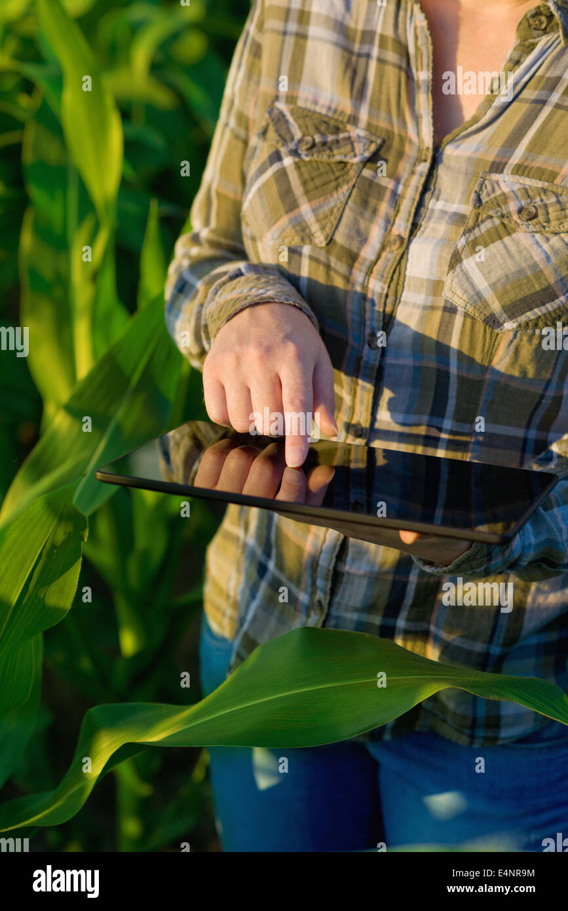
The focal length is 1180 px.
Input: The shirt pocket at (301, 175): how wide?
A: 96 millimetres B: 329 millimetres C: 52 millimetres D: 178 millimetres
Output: A: 96 millimetres
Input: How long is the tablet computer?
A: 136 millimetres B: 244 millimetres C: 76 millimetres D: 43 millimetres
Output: B: 244 millimetres
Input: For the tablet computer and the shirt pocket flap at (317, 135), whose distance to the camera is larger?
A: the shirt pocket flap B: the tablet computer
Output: A: the shirt pocket flap
